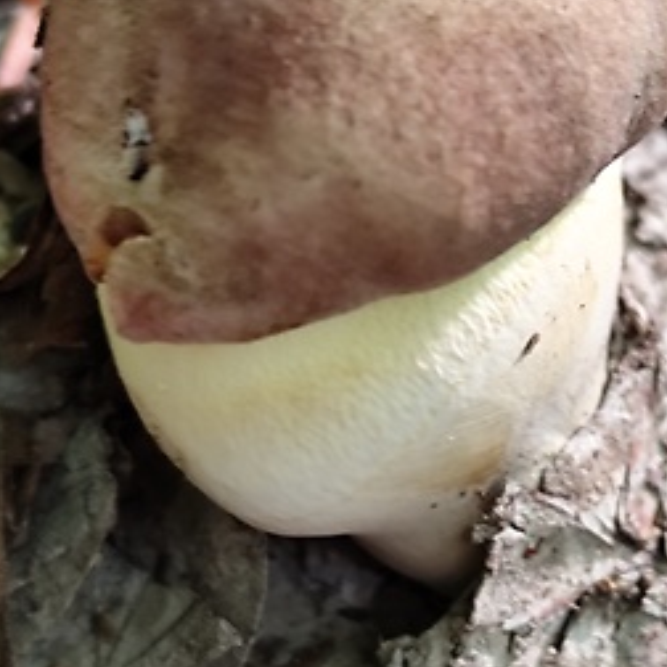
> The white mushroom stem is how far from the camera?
~20.5 cm
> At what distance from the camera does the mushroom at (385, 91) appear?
~18.1 cm
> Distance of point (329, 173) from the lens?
~18.1 cm
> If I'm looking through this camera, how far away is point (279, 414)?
~20.4 cm
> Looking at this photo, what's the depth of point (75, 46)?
~19.3 cm
